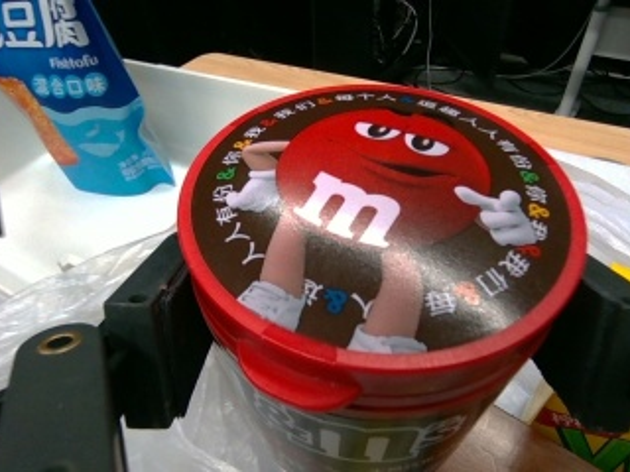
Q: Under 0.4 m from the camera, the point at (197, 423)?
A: yes
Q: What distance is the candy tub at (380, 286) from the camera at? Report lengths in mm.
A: Somewhere near 54 mm.
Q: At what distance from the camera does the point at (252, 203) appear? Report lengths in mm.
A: Around 66 mm.
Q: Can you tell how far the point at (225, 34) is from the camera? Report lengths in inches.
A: Estimated at 55.7 in.
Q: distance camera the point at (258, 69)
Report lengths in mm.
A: The camera is 578 mm from the point at (258, 69).
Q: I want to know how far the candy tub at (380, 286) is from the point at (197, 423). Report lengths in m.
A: approx 0.174 m
